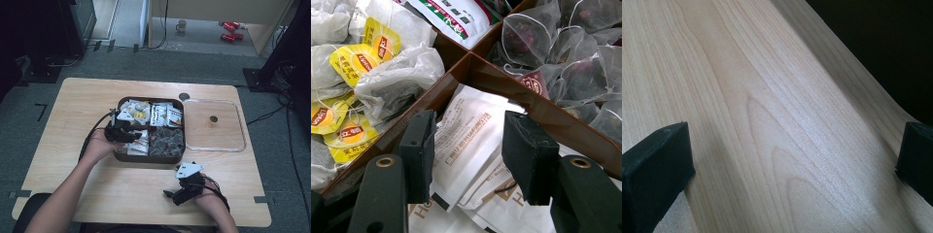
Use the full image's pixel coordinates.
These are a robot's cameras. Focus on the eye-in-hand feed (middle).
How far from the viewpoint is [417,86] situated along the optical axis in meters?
0.12

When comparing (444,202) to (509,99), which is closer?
(444,202)

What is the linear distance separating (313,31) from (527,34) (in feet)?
0.44

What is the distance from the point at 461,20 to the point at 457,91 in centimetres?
5.2

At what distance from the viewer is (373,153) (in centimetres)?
10.1

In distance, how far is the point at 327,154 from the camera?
105 millimetres

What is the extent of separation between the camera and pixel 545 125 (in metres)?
0.13

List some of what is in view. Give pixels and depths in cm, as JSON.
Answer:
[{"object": "white sachets", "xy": [473, 131], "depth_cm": 12.4}, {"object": "tray", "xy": [478, 73], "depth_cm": 13.6}]

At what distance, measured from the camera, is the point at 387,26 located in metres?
0.13

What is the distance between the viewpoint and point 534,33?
0.473 ft

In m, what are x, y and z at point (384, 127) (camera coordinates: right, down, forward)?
(-0.051, 0.007, 0.128)

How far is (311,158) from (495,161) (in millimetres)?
95

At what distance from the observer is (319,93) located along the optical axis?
11.4cm

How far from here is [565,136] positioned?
12.9 cm

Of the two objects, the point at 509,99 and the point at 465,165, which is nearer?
the point at 465,165

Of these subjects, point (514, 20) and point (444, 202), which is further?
point (514, 20)

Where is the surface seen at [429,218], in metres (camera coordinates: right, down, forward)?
(-0.020, 0.054, 0.110)

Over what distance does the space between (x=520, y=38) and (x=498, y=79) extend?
1.30 inches
